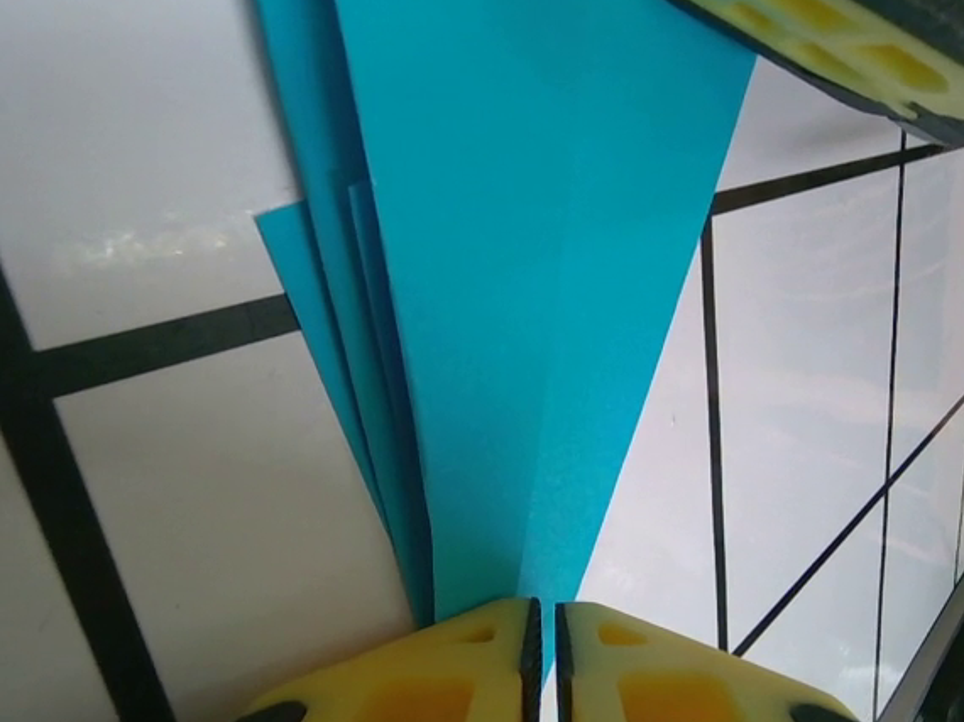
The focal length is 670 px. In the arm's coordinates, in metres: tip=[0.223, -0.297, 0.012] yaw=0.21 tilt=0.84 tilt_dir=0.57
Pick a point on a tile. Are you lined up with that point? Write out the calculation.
Tile: pixel (242, 526)
Going straight down, the gripper lands at: (519, 616)
Offset right in the image ~ -0.038 m
Offset up in the image ~ 0.024 m
Image right, in the arm's axes = (cos(yaw), sin(yaw)) = (cos(0.21), sin(0.21)) = (0.978, 0.208)
Image up, in the arm's axes = (-sin(yaw), cos(yaw)) = (-0.208, 0.978)
Move = offset right * image right + offset up * image up = -0.038 * (0.978, 0.208) + 0.024 * (-0.208, 0.978) = (-0.042, 0.016) m
New position = tip + move = (0.223, -0.297) + (-0.042, 0.016) = (0.181, -0.281) m
Length of the move = sqrt((-0.042)**2 + 0.016**2) = 0.045 m
Lined up (within 0.02 m)? 0.045 >= 0.02, so no
